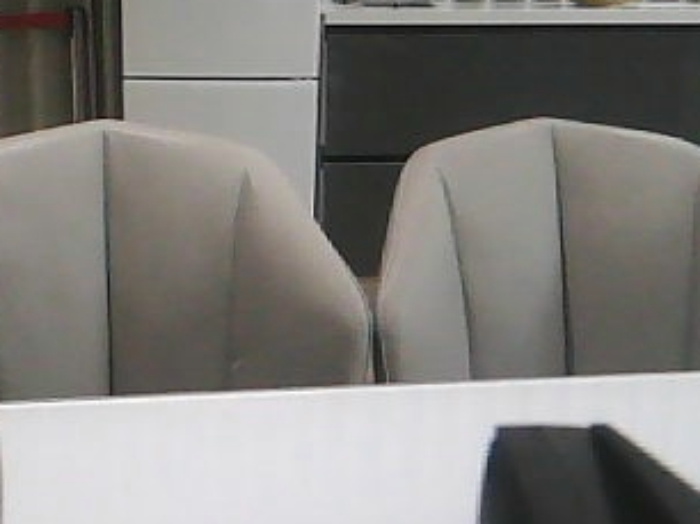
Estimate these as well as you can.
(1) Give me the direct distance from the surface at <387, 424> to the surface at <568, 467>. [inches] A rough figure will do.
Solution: distance from the surface at <387, 424> to the surface at <568, 467> is roughly 29 in
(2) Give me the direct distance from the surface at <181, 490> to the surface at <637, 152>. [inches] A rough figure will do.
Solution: distance from the surface at <181, 490> to the surface at <637, 152> is roughly 29 in
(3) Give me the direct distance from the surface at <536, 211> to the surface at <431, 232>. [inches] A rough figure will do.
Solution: distance from the surface at <536, 211> to the surface at <431, 232> is roughly 6 in
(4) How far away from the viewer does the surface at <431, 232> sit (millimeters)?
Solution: The distance between the lens and the surface at <431, 232> is 1172 mm.
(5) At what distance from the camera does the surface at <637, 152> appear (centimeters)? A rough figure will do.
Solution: The z-distance from the camera to the surface at <637, 152> is 127 cm.
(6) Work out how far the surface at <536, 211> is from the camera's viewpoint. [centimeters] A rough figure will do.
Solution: The surface at <536, 211> lies at roughly 125 cm from the camera.
